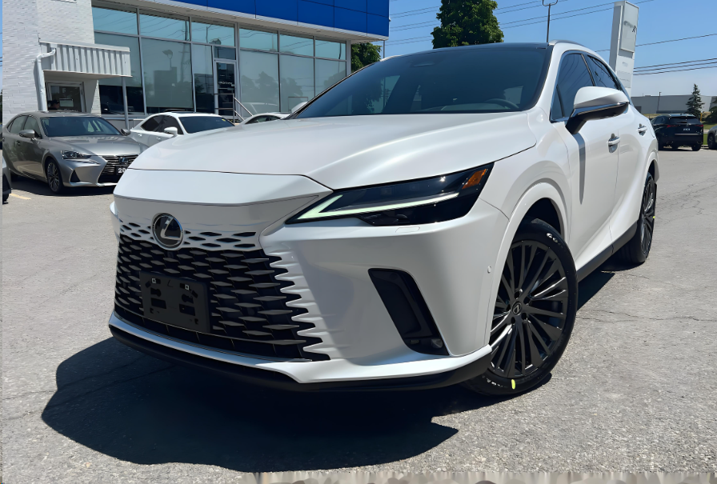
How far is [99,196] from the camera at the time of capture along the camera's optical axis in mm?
10219

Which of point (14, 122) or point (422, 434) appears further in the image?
point (14, 122)

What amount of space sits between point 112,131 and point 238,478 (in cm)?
1087

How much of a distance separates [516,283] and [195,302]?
4.33 feet

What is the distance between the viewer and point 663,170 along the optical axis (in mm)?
15391

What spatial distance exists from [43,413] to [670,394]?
2790 mm

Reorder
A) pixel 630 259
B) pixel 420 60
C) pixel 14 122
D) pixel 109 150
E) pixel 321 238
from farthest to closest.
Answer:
pixel 14 122 > pixel 109 150 > pixel 630 259 > pixel 420 60 > pixel 321 238

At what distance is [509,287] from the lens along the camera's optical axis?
2514 mm

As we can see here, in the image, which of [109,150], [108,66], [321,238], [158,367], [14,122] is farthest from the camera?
[108,66]

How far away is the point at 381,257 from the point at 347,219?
170mm

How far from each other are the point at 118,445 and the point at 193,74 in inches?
804

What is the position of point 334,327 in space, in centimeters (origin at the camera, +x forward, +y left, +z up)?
(207, 8, -29)

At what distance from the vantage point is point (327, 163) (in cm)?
210

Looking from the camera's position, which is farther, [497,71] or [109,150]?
[109,150]

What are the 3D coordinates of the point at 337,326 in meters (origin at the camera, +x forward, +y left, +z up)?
(2.07, 0.07, -0.29)

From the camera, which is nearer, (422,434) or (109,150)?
(422,434)

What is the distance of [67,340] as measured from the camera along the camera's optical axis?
3.51 meters

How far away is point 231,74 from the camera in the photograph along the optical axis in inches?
875

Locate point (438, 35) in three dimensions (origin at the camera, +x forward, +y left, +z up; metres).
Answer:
(45.34, -5.98, 15.51)

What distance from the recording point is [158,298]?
2.34 m

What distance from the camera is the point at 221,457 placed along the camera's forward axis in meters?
2.27

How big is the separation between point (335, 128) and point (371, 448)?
134 centimetres

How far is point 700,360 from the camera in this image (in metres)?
3.11
